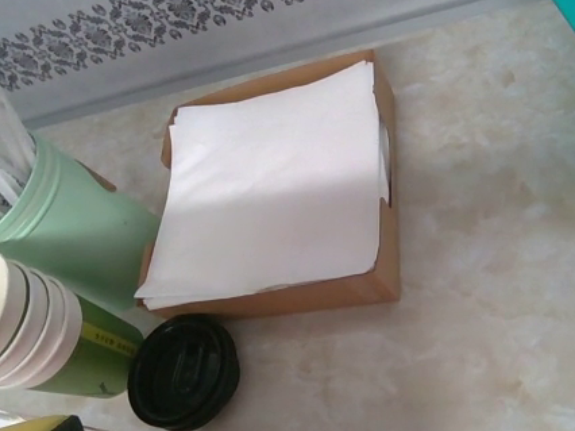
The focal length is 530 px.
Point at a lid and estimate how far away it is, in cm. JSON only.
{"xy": [185, 372], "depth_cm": 42.3}
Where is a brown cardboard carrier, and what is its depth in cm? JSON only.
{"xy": [377, 287], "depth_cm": 37.8}
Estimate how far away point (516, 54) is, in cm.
46.0
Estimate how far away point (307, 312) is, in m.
0.430
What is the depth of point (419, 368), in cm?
37.7
